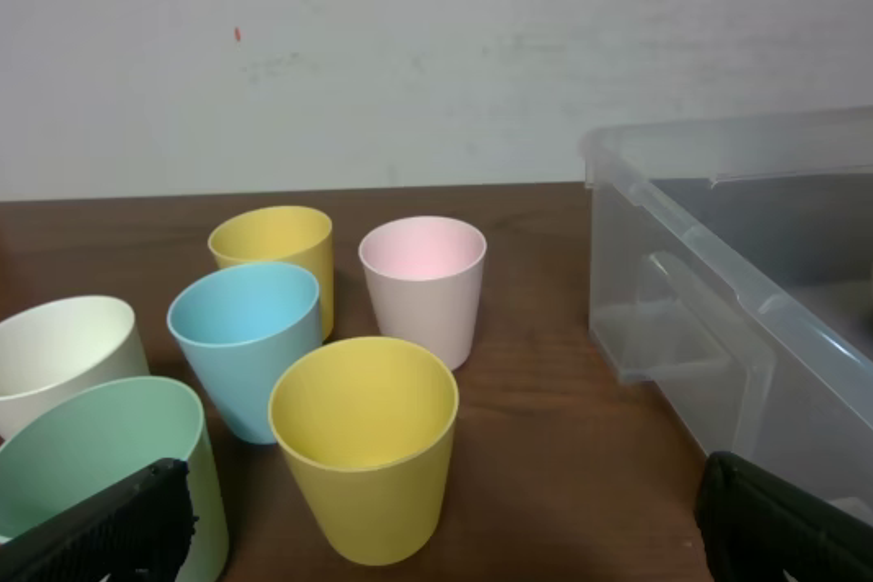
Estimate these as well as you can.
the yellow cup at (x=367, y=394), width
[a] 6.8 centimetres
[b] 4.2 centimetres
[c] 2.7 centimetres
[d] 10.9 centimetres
[a] 6.8 centimetres
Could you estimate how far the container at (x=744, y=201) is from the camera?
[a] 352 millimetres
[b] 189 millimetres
[a] 352 millimetres
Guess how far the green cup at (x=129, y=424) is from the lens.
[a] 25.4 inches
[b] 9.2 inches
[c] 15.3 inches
[b] 9.2 inches
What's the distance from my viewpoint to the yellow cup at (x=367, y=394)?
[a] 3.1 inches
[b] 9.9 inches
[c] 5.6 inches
[b] 9.9 inches
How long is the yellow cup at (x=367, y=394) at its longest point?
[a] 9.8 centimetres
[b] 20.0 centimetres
[a] 9.8 centimetres
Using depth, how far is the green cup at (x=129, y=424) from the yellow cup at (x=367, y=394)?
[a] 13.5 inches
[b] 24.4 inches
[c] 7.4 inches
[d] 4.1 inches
[d] 4.1 inches
